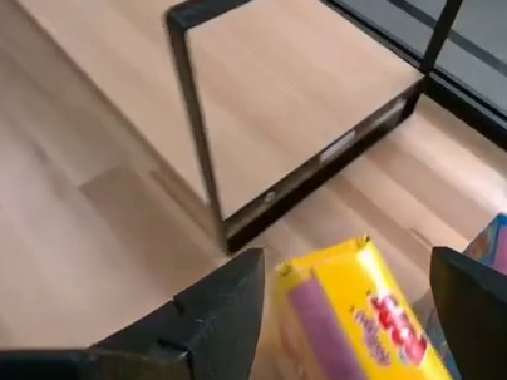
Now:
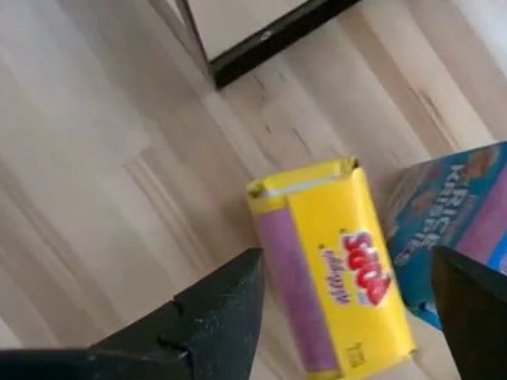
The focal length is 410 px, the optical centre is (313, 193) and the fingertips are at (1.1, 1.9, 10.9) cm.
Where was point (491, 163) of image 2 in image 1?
[488, 241]
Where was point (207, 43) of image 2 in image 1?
[222, 207]
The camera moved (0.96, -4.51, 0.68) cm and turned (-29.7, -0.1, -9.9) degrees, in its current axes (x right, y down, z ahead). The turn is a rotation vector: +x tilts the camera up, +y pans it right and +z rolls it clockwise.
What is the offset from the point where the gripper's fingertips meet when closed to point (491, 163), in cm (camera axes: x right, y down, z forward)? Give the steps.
Match in image 1: (488, 241)
Lens distortion: small
With the camera's turn undone = (488, 241) rotated by (29.7, 0.1, 9.9) degrees = (507, 53)
Disparity in y = 53 - 163 = -110 px
Pixels from centre = 53 - 193 = -140 px
Depth = (focal length * move down - pixels from centre * move ahead) / disparity = (410 * (-4.51) - (-140) * 0.68) / (-110) = (-1849.1 - (-95.2)) / (-110) = -1753.9 / (-110) = 15.9 cm
Right of the camera = (x - centre x) * depth / focal length = (491 - 313) * 15.9 / 410 = 6.9 cm
Down from the camera = (y - centre y) * depth / focal length = (163 - 193) * 15.9 / 410 = -1.2 cm
From the fingertips = (right, down, depth) - fingertips = (6.9, -1.2, 15.9) - (1.1, 1.9, 10.9) = (5.8, -3.1, 5.0) cm
Between the fingers? no
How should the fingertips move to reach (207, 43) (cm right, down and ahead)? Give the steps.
Match in image 1: (222, 207)
Lens distortion: small
With the camera's turn undone = (222, 207) rotated by (29.7, 0.1, 9.9) degrees = (229, -41)
Disparity in y = -41 - 43 = -84 px
Pixels from centre = -41 - 193 = -234 px
Depth = (focal length * move down - pixels from centre * move ahead) / disparity = (410 * (-4.51) - (-234) * 0.68) / (-84) = (-1849.1 - (-159.12)) / (-84) = -1689.98 / (-84) = 20.1 cm
Right of the camera = (x - centre x) * depth / focal length = (207 - 313) * 20.1 / 410 = -5.2 cm
Down from the camera = (y - centre y) * depth / focal length = (43 - 193) * 20.1 / 410 = -7.4 cm
From the fingertips = (right, down, depth) - fingertips = (-5.2, -7.4, 20.1) - (1.1, 1.9, 10.9) = (-6.3, -9.3, 9.2) cm
Between the fingers? no
